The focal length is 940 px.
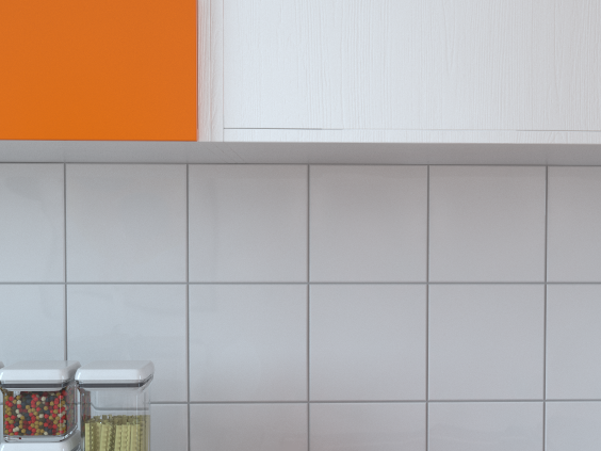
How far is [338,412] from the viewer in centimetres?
147

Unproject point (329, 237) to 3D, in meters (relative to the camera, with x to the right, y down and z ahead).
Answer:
(0.05, 0.02, 1.47)

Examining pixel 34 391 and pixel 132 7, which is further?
pixel 34 391

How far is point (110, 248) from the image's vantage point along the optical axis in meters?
1.48

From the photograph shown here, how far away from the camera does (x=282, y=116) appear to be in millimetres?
1128

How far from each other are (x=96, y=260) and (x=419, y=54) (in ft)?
2.07

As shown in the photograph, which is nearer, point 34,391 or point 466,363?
point 34,391

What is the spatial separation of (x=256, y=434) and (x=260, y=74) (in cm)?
61

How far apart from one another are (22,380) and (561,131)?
76cm

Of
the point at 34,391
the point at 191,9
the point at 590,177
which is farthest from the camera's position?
the point at 590,177

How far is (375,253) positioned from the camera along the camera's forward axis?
1.47 metres

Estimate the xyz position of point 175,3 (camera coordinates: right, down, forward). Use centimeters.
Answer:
(-14, -26, 112)

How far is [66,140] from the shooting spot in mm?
1124

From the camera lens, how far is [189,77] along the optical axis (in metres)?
1.12

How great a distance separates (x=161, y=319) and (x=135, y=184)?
0.21 m

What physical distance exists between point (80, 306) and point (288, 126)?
537 mm

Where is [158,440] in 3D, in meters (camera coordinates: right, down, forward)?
(-0.22, 0.34, 1.48)

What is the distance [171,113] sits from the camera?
44.0 inches

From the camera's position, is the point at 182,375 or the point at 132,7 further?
the point at 182,375

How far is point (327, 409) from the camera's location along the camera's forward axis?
1.47m

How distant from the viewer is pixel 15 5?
112 centimetres

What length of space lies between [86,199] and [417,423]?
62 cm

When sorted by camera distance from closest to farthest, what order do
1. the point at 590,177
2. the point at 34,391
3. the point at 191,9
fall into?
the point at 191,9 < the point at 34,391 < the point at 590,177
